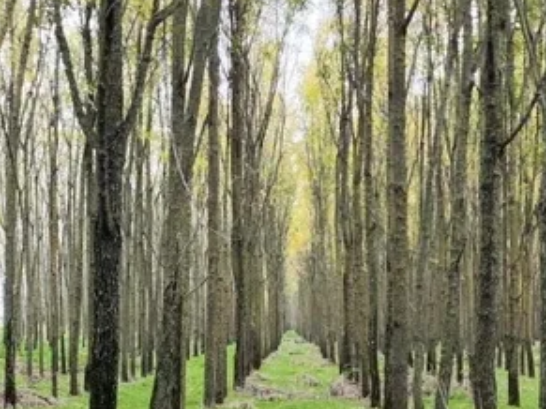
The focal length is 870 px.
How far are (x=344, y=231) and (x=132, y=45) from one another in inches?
275

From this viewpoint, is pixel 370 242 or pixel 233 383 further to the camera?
pixel 233 383

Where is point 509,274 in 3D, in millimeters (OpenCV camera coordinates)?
(5404, 1621, 19941)

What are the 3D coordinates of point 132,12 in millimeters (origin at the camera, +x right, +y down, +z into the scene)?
(-2880, -3897, 18285)

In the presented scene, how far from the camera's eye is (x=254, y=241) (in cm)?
2469

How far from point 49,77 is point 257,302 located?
9.39 meters

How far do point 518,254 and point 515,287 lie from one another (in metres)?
0.83

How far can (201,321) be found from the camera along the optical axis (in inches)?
1672

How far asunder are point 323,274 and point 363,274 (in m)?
13.9

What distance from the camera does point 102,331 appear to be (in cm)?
764

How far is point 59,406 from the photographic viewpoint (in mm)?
17710

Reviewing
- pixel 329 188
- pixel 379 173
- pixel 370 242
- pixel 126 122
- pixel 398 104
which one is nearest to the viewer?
pixel 126 122

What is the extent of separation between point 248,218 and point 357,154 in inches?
183

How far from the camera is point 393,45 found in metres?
12.6

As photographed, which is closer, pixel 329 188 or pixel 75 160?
pixel 75 160

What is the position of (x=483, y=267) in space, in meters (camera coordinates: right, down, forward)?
(1.95, 0.59, 8.08)

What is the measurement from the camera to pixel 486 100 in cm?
786

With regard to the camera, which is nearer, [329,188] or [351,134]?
[351,134]

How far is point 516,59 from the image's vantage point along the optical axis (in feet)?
71.6

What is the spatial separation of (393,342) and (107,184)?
649 centimetres

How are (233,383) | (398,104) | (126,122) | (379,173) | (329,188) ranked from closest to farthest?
(126,122), (398,104), (233,383), (379,173), (329,188)

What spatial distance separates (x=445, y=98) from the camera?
1274 centimetres

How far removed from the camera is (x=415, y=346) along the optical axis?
12.3 metres
